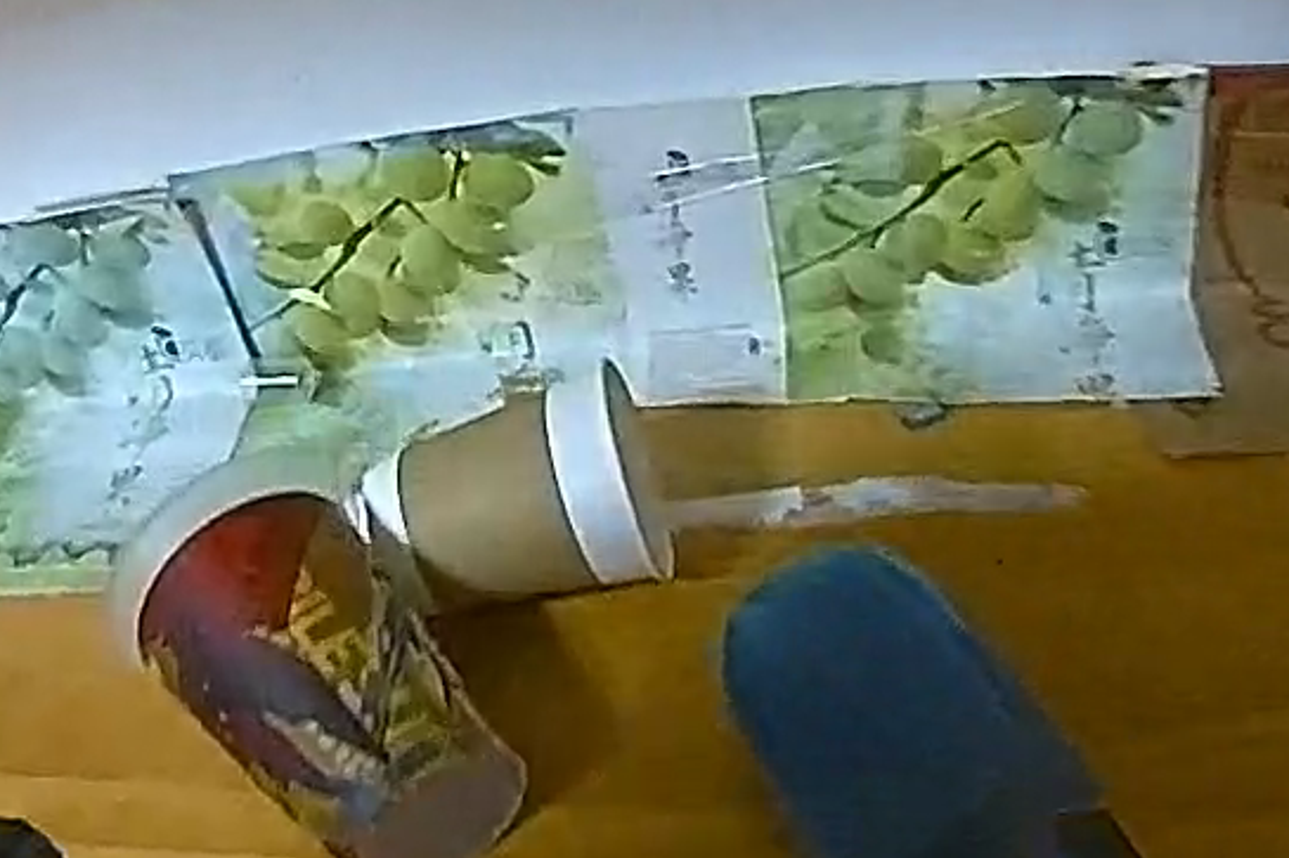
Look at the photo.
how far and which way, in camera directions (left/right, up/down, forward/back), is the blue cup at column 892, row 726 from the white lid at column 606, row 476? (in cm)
6.4cm to the right, 5.7cm down and 8.1cm back
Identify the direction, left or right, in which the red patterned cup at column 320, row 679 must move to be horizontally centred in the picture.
Right
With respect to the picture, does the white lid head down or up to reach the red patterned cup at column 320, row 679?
Down
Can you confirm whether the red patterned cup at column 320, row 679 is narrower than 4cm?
No
